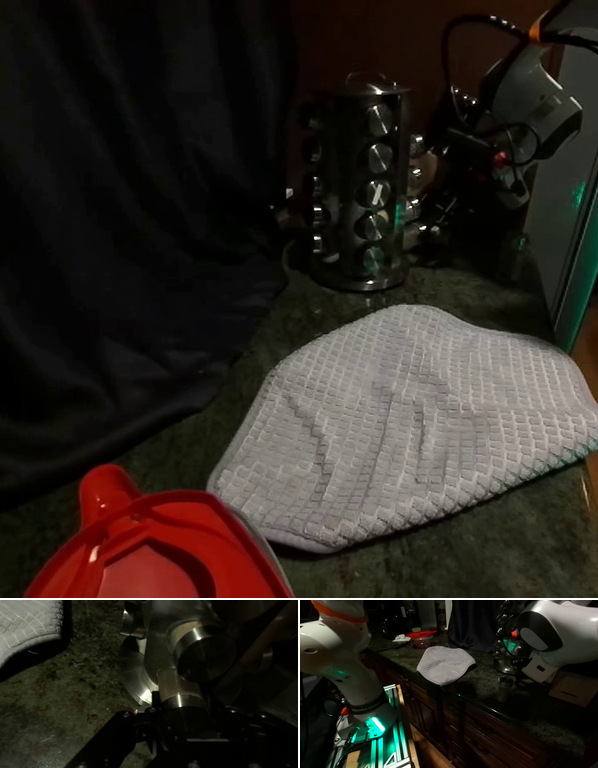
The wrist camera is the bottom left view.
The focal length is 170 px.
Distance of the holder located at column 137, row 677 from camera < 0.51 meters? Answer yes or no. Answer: Yes
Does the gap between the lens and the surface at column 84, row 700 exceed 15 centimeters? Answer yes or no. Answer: Yes
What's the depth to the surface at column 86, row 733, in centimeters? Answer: I'd estimate 21.2 centimeters.
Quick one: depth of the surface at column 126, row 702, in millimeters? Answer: Estimated at 243 millimeters.
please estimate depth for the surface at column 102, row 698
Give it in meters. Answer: The camera is 0.242 meters from the surface at column 102, row 698.
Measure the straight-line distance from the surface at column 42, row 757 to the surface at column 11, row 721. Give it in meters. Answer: ~0.062 meters
